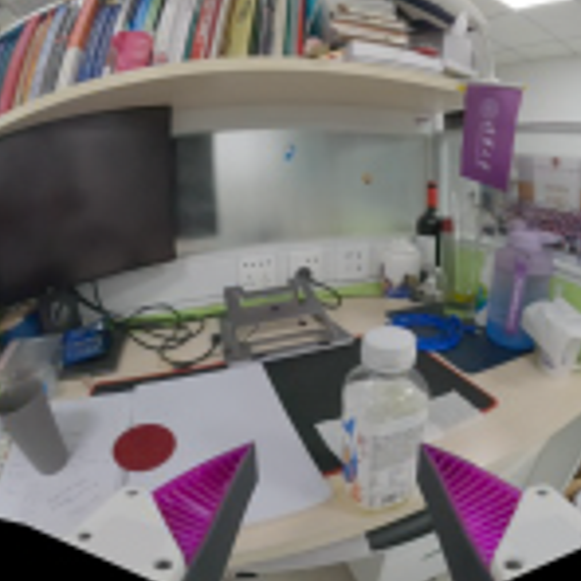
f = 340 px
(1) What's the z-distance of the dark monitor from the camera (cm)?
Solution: 50.8 cm
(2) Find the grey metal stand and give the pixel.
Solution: (284, 308)
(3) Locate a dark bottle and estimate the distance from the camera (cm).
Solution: (433, 237), 78.1 cm
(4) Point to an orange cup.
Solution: not in view
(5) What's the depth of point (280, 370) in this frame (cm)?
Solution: 53.6 cm
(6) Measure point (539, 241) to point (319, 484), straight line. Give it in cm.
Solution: 50.9 cm
